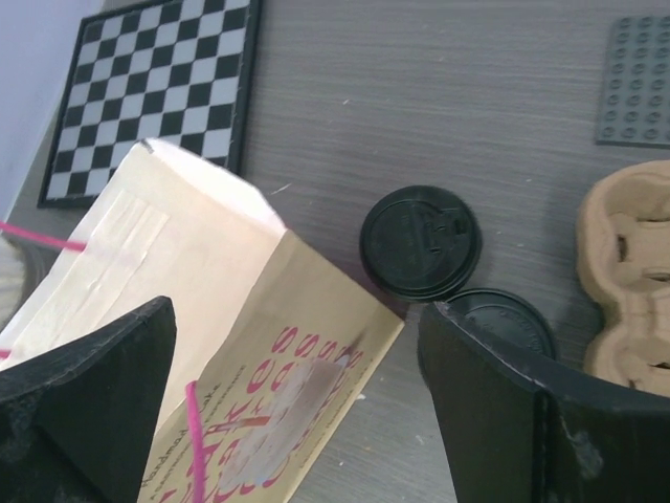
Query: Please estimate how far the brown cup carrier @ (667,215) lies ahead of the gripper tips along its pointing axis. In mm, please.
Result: 159 mm
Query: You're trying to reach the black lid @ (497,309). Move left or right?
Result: Right
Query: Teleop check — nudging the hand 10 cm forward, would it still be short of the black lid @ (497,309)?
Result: No
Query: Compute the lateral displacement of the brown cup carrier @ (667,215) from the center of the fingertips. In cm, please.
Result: Right 27.8 cm
